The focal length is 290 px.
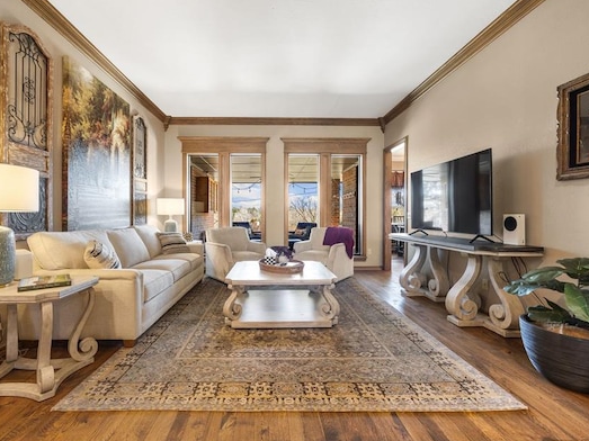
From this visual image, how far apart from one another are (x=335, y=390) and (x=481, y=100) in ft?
10.4

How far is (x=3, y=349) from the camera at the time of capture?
208 cm

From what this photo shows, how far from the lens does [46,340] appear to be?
165 centimetres

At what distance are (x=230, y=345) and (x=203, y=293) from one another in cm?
162

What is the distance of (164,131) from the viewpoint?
5.39m

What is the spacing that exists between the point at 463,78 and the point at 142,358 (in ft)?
13.9

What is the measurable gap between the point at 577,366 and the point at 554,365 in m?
0.10

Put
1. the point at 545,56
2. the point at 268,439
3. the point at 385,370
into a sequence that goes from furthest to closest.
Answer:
the point at 545,56 > the point at 385,370 > the point at 268,439

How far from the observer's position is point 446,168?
3283mm

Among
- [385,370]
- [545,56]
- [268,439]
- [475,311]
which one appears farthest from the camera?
[475,311]

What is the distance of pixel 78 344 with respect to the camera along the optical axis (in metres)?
2.14

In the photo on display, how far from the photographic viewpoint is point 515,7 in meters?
2.57

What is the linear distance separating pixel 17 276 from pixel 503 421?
10.0 feet

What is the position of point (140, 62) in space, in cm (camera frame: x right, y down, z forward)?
(-188, -192, 336)

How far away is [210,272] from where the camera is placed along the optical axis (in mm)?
4525

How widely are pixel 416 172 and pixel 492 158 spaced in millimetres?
1004

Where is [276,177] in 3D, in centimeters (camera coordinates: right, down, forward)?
(-37, -85, 561)

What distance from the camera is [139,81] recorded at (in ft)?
12.7

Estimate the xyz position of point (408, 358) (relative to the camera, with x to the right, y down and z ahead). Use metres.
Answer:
(0.82, 1.00, 2.20)

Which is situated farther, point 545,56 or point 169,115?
point 169,115

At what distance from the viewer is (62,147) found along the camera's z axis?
271cm

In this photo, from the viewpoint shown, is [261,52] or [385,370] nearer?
[385,370]

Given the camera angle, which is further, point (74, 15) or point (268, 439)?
point (74, 15)
